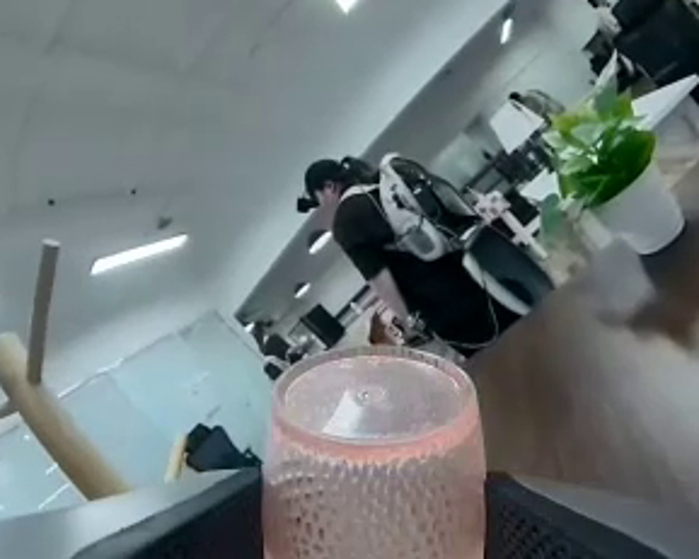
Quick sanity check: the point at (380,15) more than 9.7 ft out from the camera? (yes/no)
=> Yes.
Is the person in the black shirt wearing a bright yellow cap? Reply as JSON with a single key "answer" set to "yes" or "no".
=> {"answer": "no"}
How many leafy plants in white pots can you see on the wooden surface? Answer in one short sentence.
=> There is one leafy plant in a white pot.
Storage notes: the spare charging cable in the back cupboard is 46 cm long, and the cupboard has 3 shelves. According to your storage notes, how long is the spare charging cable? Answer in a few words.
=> 46 cm long
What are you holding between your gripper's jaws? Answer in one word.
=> Cup
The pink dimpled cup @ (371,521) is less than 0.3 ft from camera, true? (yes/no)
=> Yes.
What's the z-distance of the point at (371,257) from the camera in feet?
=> 4.4 ft.
